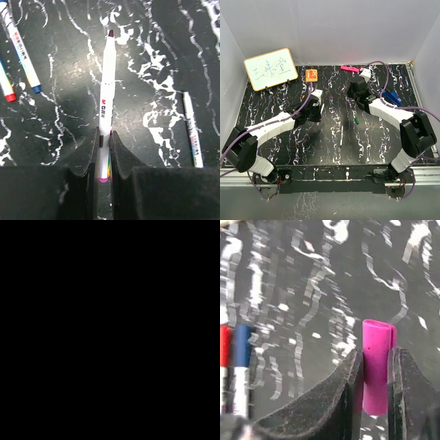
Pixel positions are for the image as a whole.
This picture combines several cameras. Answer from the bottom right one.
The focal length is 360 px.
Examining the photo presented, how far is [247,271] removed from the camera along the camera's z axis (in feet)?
1.28

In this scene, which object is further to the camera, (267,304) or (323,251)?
(267,304)

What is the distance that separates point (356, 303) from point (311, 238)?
85 millimetres

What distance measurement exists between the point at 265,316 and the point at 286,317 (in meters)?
0.03

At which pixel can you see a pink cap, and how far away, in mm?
(376,343), 140 mm

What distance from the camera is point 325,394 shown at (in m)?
0.09

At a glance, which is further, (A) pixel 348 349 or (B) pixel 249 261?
(B) pixel 249 261

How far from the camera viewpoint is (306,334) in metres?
0.34

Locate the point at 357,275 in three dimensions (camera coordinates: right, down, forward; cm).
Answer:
(2.5, -4.9, 32.1)

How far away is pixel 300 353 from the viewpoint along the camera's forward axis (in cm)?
34.2

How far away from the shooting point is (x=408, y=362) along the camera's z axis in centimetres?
12.0

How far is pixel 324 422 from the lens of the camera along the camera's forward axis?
0.07 metres

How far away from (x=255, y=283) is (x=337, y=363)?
0.422 ft

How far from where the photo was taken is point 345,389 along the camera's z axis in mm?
98

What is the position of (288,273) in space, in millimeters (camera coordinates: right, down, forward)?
(-39, -56, 361)

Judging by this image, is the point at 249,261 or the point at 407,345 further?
the point at 249,261

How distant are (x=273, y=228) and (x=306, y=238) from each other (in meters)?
0.04

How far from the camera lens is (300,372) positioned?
33.9cm
